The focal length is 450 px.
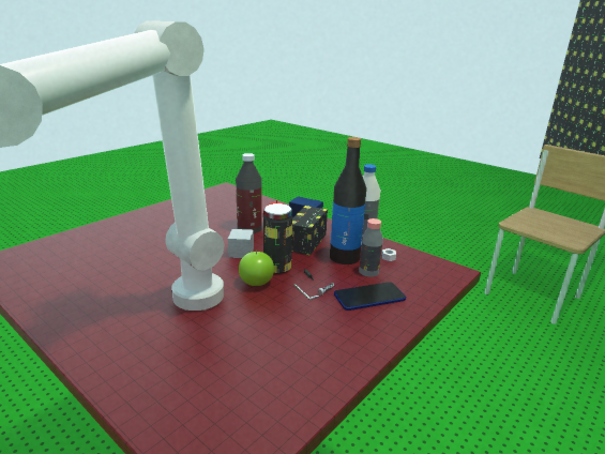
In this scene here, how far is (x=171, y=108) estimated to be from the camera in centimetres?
74.0

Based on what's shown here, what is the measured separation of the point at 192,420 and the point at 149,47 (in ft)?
1.79

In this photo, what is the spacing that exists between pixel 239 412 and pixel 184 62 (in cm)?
54.8

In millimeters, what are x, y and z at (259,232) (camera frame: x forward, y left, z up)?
(1244, 119, -17)

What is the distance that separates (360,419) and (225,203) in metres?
1.06

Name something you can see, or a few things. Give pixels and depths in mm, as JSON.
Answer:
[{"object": "bottle", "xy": [371, 248], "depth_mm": 1019}, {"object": "jar", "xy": [278, 236], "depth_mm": 999}]

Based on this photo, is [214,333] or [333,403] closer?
[333,403]

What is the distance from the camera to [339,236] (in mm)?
1070

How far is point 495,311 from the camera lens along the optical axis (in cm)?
257.2

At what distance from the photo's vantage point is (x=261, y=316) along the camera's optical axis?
89.4 centimetres

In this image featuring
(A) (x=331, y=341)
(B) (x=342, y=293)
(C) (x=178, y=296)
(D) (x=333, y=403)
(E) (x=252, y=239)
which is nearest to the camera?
(D) (x=333, y=403)

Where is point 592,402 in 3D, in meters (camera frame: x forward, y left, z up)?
(1.972, -1.255, -0.758)

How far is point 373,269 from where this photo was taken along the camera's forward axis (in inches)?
40.96

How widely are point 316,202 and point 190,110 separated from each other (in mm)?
586

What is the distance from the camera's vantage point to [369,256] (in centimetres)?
102.7

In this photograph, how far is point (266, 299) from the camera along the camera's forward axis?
0.95 metres

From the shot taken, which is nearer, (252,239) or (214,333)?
(214,333)

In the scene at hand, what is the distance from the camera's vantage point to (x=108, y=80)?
58.1cm
